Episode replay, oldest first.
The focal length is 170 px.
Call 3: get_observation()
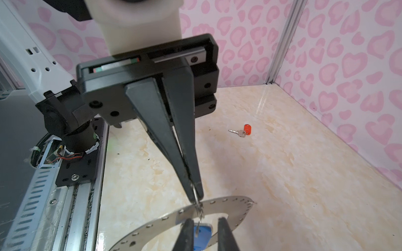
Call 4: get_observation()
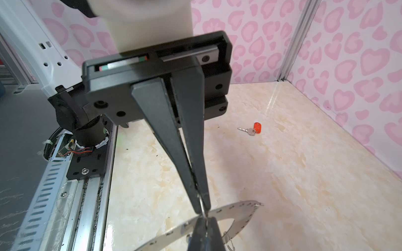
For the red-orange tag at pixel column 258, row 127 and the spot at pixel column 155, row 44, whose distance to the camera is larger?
the red-orange tag at pixel column 258, row 127
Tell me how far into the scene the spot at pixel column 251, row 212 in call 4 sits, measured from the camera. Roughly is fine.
around 13 cm
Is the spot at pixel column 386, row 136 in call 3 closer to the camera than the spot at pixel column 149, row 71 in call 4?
no
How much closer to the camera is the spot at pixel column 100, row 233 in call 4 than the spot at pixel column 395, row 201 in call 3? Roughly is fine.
10 cm
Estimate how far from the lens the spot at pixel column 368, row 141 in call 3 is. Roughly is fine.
around 50 cm
